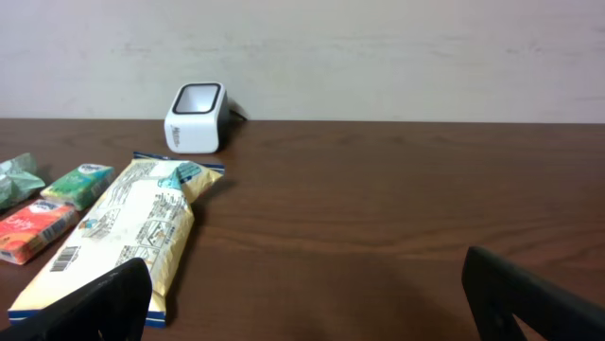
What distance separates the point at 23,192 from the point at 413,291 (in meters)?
0.495

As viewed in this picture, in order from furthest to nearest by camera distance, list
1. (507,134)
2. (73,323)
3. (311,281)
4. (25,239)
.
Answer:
(507,134), (25,239), (311,281), (73,323)

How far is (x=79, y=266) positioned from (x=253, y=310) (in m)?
0.161

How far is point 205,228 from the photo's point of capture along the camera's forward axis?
1.178 ft

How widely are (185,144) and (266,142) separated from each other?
13.5cm

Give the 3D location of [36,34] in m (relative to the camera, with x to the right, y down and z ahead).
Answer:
(-0.508, -0.259, 0.586)

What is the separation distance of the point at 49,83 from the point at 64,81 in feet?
0.123

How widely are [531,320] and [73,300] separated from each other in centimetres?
9.8

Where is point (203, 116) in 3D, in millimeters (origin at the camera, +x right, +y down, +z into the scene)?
(-152, -83, 486)

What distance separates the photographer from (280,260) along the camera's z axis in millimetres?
314

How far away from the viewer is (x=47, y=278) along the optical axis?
26.5cm

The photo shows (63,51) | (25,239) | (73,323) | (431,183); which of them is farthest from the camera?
(63,51)

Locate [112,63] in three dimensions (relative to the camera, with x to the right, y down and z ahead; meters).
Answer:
(-0.369, -0.208, 0.601)

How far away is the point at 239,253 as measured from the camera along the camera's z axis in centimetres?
32.5

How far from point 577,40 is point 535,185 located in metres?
0.282

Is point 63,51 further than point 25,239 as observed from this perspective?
Yes

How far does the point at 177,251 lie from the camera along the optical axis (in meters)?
0.300

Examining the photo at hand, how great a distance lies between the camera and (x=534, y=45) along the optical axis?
1.654 feet

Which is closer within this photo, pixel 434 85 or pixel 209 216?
pixel 209 216

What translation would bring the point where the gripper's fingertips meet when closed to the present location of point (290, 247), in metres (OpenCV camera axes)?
(-0.009, 0.049, 0.234)

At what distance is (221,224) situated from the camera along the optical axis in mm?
364

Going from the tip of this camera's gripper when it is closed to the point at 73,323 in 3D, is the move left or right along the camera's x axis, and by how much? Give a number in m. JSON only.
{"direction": "left", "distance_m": 0.046}

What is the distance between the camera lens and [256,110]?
622mm

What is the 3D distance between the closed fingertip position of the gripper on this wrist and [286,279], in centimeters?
21.2

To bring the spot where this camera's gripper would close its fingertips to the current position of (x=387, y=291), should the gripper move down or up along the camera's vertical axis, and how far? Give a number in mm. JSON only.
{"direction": "down", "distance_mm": 76}

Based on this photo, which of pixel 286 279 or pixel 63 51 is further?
pixel 63 51

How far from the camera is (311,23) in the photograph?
20.52 inches
